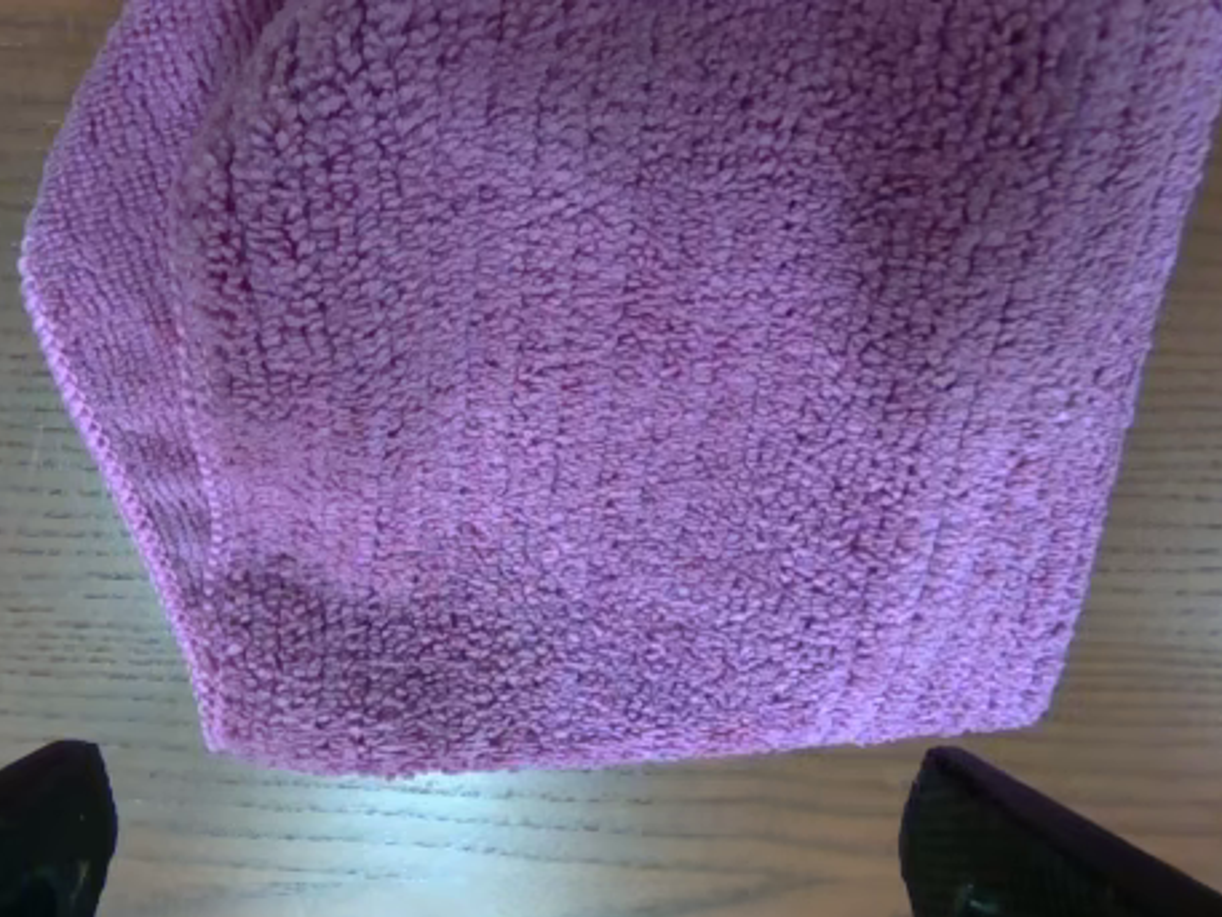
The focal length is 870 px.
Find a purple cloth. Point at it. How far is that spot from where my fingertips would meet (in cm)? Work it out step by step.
Where the fingertips would meet: pixel (490, 790), depth ≈ 9.5 cm
Purple cloth: pixel (594, 316), depth ≈ 12.4 cm
Ahead = object depth - fingertip depth = 12.4 - 9.5 = 2.9 cm
Right of the fingertips ≈ 1.5 cm
Down from the fingertips ≈ -5.7 cm
Total distance = sqrt(ahead^2 + right^2 + down^2) = sqrt(2.9^2 + 1.5^2 + (-5.7)^2) = 6.6 cm
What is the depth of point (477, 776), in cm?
19.2
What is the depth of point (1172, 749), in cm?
19.4
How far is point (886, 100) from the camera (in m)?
0.110
